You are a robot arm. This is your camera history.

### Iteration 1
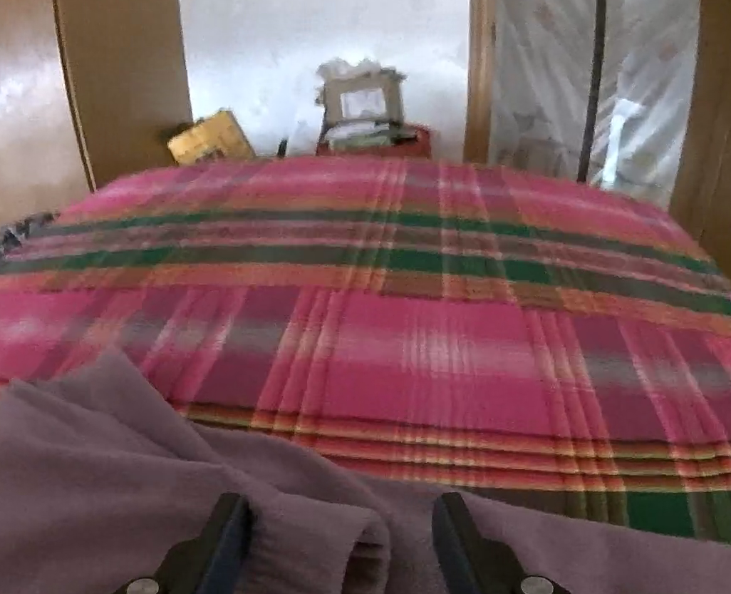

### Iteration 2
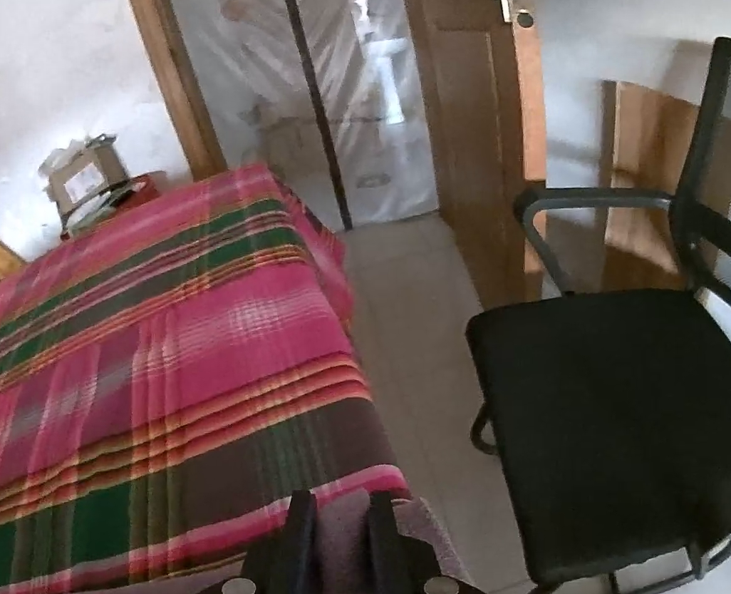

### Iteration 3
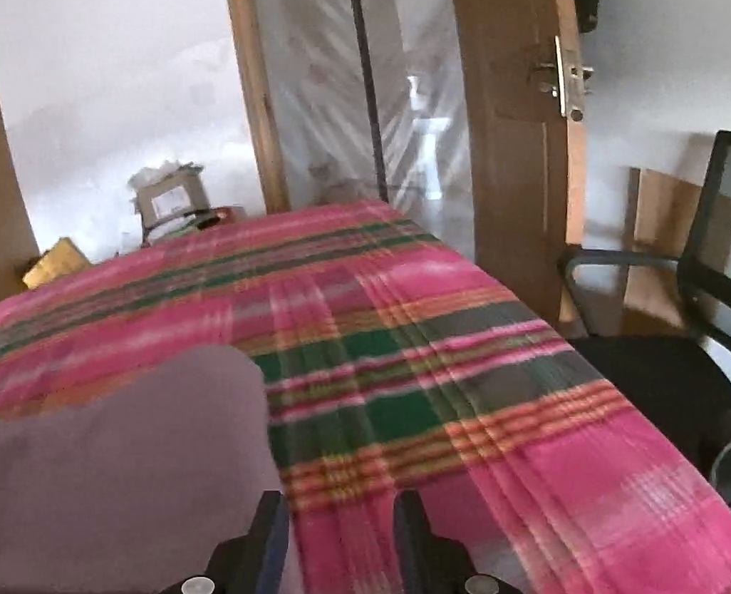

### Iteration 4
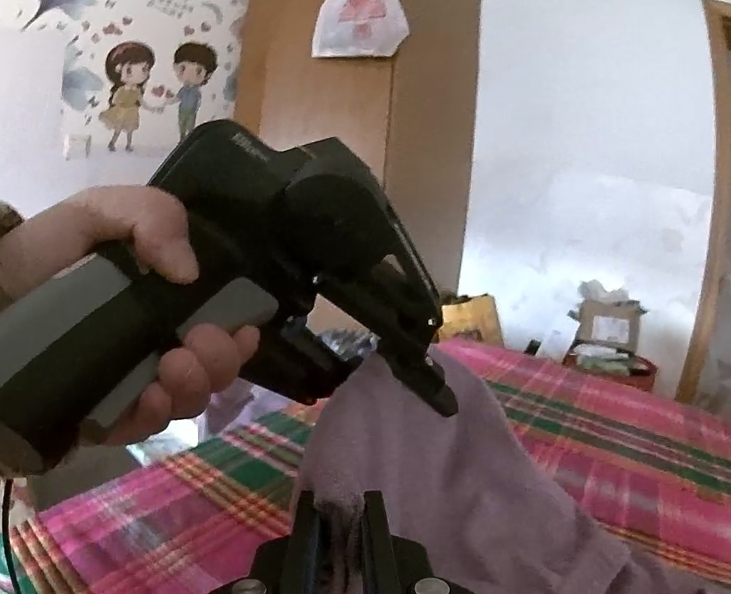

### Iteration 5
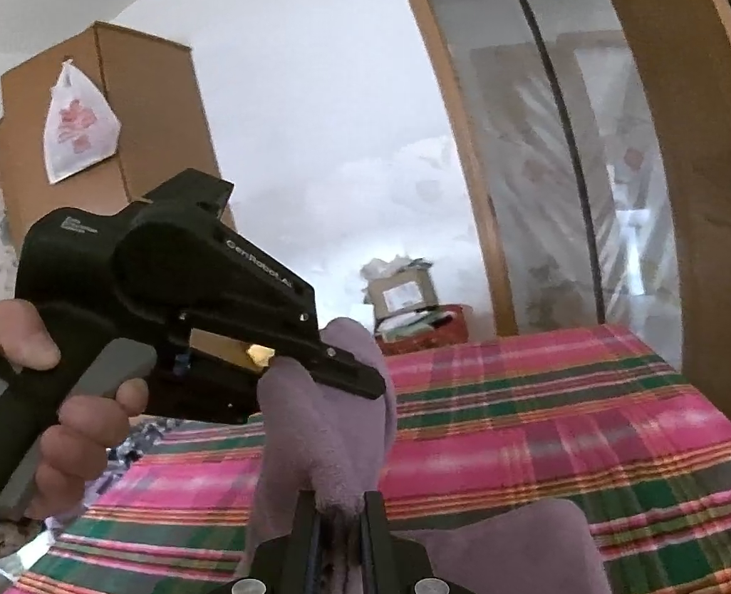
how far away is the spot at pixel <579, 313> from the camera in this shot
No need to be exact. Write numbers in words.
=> One hundred seventy-six centimetres
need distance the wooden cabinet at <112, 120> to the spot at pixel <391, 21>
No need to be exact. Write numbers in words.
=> One hundred four centimetres
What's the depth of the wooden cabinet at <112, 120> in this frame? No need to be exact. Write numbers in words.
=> One hundred fifteen centimetres
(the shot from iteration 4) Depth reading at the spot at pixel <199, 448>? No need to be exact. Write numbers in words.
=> Thirty-four centimetres
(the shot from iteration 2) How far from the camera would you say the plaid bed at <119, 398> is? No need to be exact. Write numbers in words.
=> Twenty-one centimetres
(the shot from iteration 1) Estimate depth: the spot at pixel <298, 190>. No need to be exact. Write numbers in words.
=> Forty-four centimetres
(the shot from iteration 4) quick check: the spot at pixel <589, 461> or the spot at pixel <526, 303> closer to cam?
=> The spot at pixel <589, 461>
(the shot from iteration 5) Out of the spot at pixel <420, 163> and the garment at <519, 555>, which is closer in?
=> The garment at <519, 555>
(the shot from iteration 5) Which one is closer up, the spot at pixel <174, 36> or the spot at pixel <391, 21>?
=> The spot at pixel <391, 21>
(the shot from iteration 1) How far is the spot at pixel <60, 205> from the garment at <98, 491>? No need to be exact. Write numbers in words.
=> One hundred twenty-two centimetres
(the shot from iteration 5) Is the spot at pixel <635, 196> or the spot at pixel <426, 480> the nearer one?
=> The spot at pixel <426, 480>
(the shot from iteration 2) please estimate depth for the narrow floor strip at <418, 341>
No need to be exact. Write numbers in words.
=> One hundred twenty-five centimetres
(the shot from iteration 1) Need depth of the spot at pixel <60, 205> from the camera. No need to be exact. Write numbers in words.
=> One hundred one centimetres
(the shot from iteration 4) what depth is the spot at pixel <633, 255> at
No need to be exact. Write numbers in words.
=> One hundred thirty-four centimetres
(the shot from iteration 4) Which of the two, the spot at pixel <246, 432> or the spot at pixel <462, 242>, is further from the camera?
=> The spot at pixel <462, 242>
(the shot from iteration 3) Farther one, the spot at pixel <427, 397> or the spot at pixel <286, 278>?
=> The spot at pixel <286, 278>
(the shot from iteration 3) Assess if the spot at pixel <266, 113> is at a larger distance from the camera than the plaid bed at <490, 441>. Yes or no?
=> Yes
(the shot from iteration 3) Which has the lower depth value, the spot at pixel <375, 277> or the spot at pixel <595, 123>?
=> The spot at pixel <375, 277>
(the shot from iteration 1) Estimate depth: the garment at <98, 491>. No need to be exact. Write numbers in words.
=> Twelve centimetres
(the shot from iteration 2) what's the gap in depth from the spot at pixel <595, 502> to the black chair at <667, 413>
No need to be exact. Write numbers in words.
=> Six centimetres
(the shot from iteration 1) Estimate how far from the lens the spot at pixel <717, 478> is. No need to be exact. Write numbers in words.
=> Fifteen centimetres
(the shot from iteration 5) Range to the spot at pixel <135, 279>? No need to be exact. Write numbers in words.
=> Fifteen centimetres
